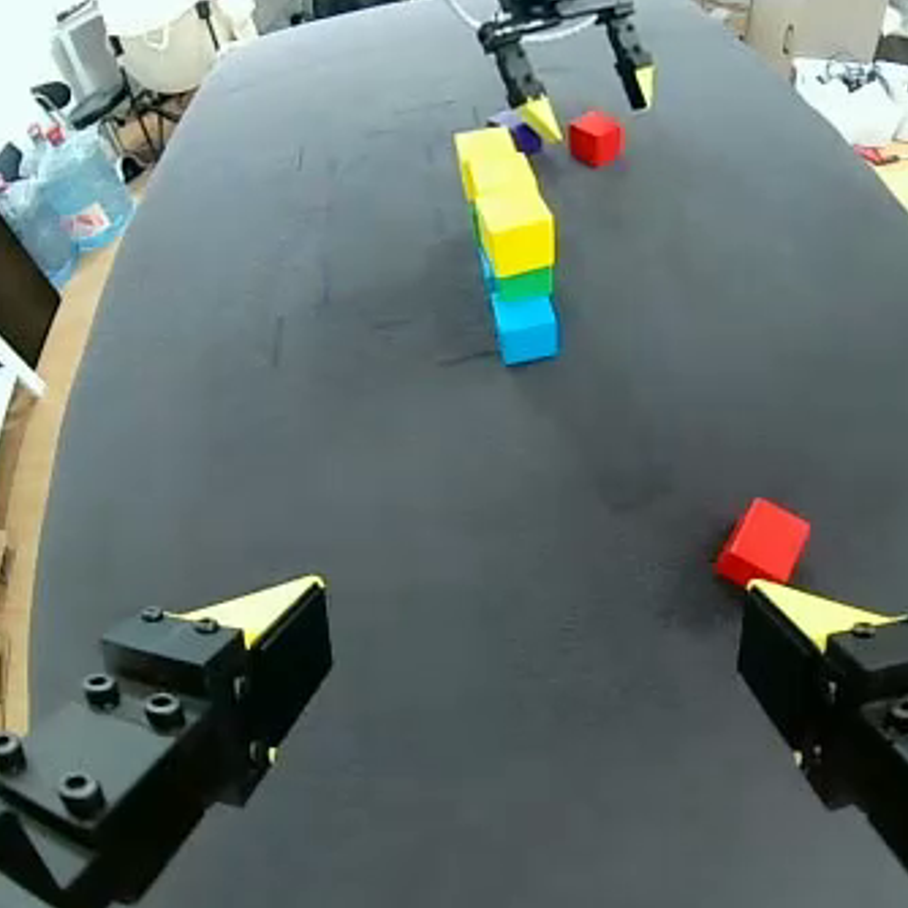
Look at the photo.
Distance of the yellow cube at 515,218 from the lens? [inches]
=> 10.2in
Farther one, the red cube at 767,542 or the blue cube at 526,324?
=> the blue cube
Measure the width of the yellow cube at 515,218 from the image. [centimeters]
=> 3.4cm
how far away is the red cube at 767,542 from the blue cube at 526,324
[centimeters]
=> 16.3cm
